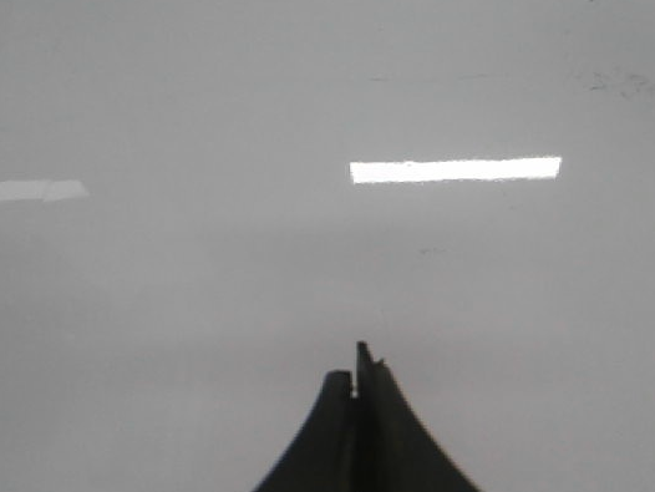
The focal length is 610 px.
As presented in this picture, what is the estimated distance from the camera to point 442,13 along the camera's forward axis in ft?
1.12

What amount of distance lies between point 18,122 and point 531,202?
0.31m

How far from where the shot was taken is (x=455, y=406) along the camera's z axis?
0.36m

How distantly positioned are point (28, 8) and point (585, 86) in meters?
0.33

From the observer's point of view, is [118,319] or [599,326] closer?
[599,326]

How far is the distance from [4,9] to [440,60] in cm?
26.0

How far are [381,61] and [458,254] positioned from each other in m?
0.12

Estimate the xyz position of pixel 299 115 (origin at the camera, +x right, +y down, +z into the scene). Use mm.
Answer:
(-16, -76, 357)

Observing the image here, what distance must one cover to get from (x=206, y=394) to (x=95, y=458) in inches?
3.37

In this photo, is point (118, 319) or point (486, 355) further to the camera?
point (118, 319)

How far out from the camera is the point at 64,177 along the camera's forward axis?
0.38m

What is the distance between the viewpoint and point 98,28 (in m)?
0.37

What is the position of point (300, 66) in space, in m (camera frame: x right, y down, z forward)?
(-0.015, -0.103, 0.355)

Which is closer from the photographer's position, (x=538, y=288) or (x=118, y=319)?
(x=538, y=288)

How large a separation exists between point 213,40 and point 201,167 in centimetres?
7.3

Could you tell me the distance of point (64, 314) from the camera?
0.39 m

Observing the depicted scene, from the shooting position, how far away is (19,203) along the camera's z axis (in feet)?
1.27

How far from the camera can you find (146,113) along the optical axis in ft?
1.21

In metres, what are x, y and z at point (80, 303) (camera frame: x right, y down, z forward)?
(-0.152, 0.035, 0.387)

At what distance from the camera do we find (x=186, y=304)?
1.237ft

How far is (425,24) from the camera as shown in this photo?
1.128 ft
